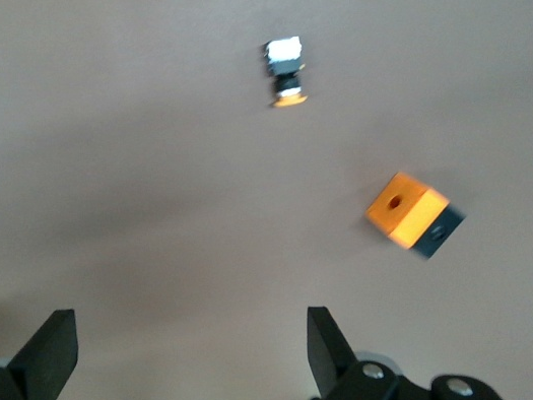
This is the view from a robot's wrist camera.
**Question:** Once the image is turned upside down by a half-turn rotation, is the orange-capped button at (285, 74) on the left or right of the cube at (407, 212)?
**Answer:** Right

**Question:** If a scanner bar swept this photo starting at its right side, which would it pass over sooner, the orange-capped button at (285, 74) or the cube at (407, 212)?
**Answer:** The cube

